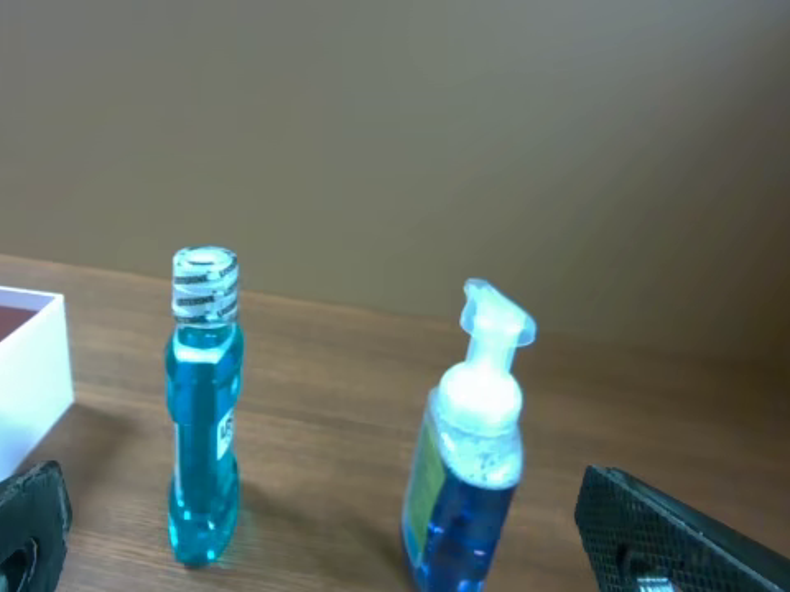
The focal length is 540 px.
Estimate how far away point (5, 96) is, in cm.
57.7
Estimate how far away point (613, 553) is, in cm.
8.6
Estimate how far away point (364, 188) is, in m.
0.579
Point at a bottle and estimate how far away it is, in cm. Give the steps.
Location: (464, 479)
Opposite edges: (421, 428), (522, 452)
Span in pixels = sqrt((522 - 421)^2 + (452 - 428)^2) = 104 px
Real span: about 5.2 cm
Distance = focal length * real span / span in pixels = 540 * 5.2 / 104 = 27.0 cm
